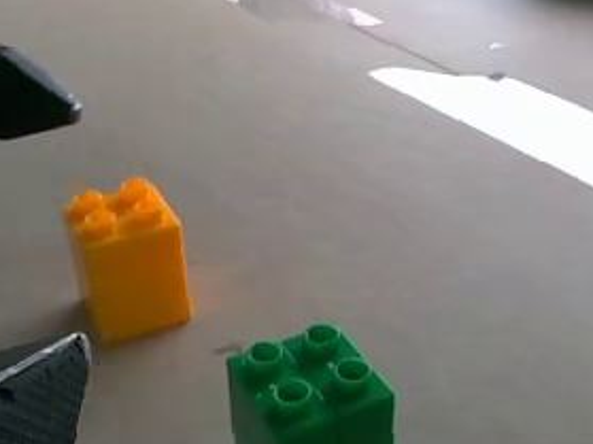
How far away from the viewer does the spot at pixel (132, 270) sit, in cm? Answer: about 25.7 centimetres
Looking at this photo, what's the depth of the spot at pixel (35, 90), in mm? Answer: about 256 millimetres
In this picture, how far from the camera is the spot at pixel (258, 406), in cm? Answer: about 18.8 centimetres
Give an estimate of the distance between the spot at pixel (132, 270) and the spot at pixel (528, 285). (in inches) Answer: about 5.1 inches
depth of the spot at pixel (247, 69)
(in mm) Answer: about 468 millimetres
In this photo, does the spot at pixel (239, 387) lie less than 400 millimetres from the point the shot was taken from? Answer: yes
